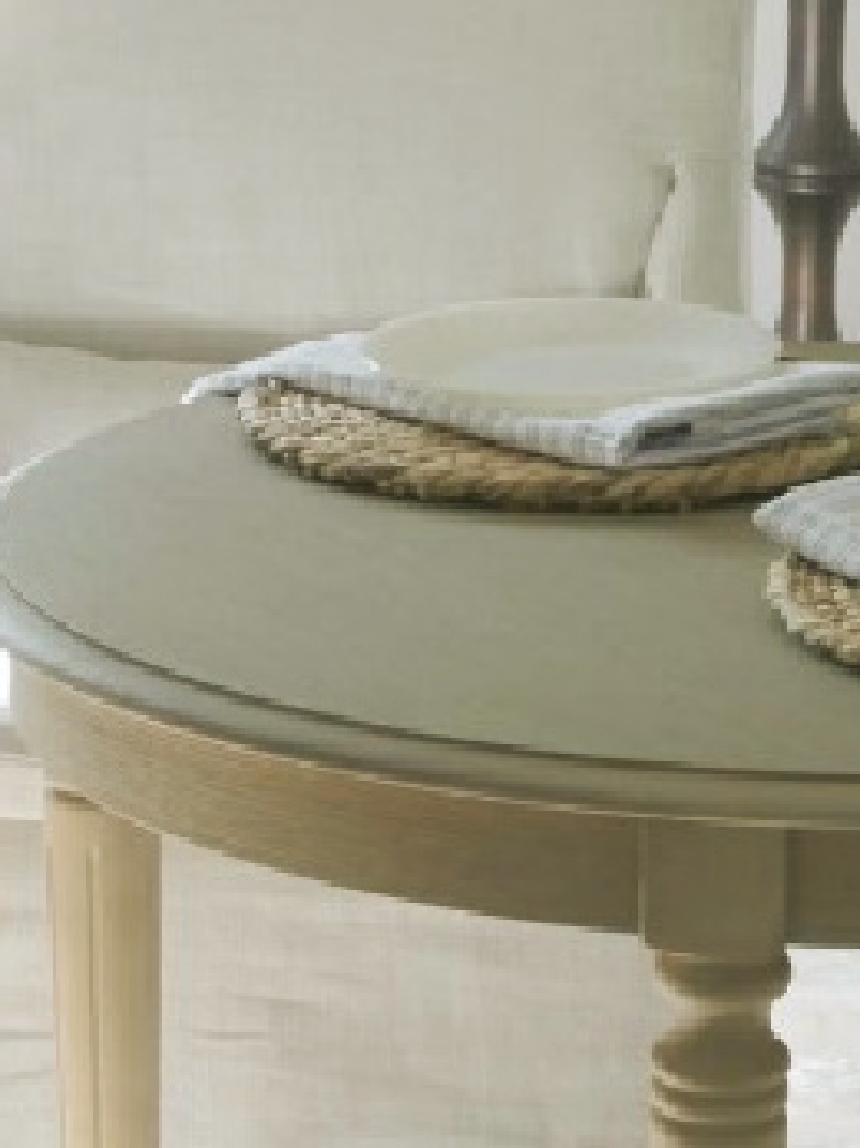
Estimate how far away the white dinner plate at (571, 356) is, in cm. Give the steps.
Edges: (365, 354), (777, 354)
True span ≈ 23.5 cm
Span in the image = 777 - 365 = 412 px
Focal length ≈ 4380 px
Distance from the camera = focal length * true span / span in the image = 4380 * 23.5 / 412 = 249.8 cm
